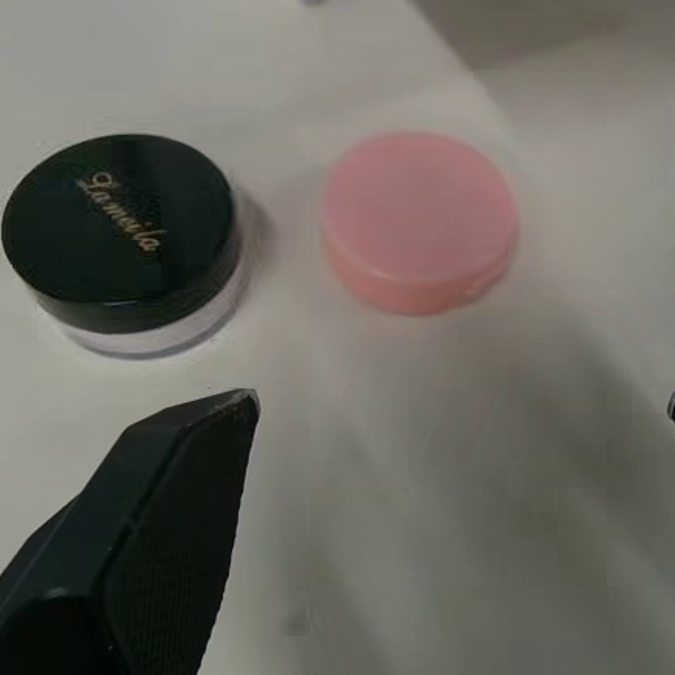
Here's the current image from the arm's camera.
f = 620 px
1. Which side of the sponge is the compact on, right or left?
left
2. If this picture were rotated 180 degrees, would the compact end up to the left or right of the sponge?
right
